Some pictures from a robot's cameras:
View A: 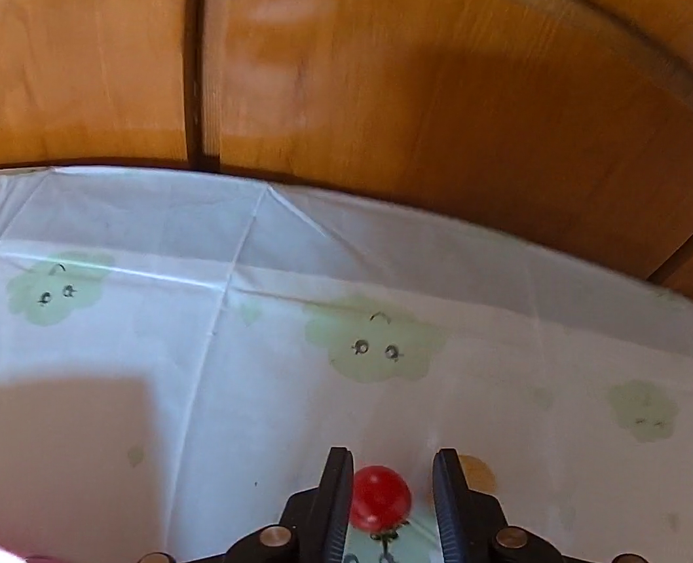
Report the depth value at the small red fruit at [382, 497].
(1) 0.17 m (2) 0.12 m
2
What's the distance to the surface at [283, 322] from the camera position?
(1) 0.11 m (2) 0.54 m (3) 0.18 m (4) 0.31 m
3
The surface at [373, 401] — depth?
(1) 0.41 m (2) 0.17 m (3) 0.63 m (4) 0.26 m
2
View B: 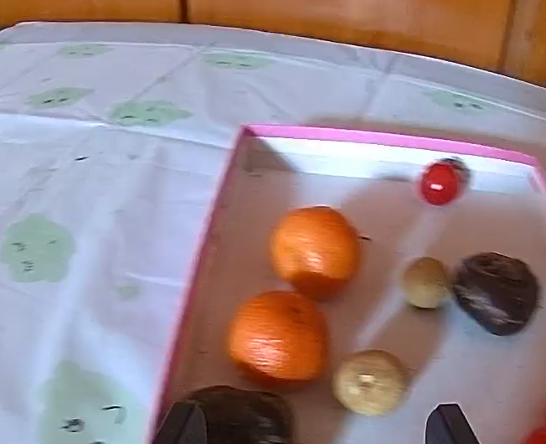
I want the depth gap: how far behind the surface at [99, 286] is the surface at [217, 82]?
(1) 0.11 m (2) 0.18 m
2
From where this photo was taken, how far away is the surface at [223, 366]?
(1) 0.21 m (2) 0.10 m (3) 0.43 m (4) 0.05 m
1
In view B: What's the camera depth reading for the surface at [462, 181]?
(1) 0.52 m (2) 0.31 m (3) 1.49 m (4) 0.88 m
2
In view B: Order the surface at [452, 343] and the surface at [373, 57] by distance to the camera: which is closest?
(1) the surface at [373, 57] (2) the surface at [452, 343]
2
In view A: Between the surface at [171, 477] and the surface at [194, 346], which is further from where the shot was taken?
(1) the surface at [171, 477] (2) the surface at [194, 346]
2
